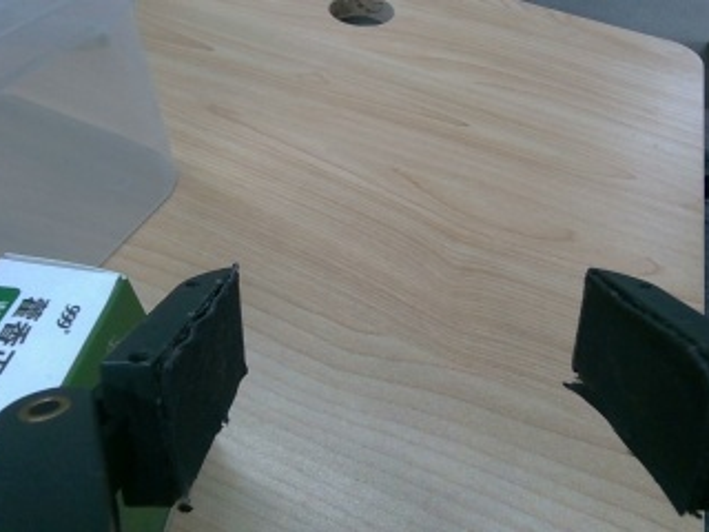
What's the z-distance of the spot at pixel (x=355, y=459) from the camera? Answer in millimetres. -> 171 millimetres
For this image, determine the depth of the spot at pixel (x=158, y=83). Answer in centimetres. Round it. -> 30 centimetres
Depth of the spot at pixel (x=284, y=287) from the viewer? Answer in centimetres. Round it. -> 21 centimetres
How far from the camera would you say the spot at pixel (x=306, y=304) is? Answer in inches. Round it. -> 8 inches
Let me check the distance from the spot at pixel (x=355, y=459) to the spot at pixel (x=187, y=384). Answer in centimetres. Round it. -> 11 centimetres
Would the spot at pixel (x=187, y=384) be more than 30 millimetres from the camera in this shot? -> yes
